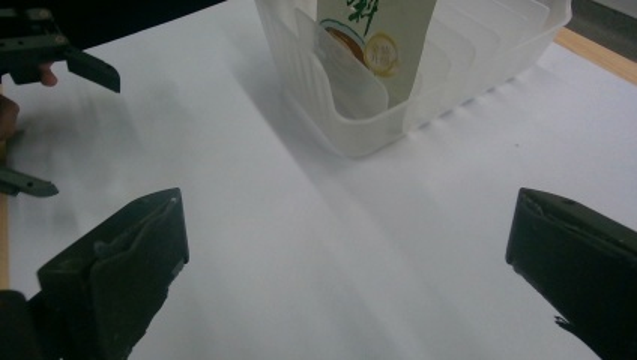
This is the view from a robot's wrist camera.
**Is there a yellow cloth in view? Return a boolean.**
false

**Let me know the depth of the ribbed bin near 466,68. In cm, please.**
23.6 cm

